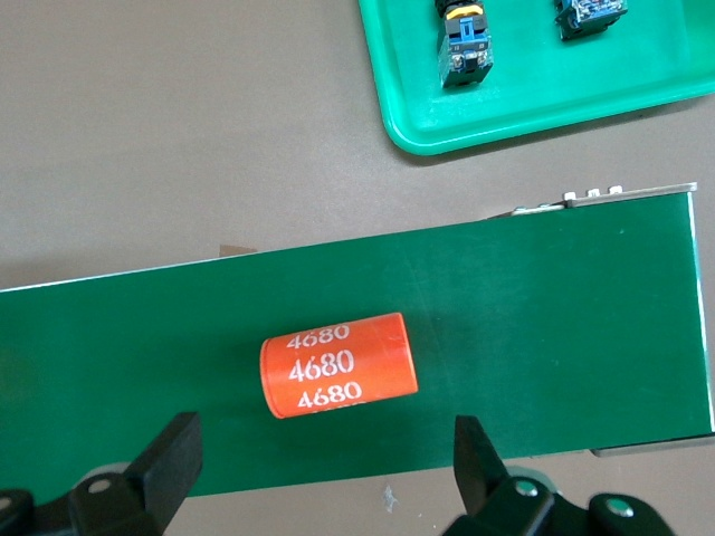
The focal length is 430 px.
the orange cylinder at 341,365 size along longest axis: 69 mm
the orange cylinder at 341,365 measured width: 38 mm
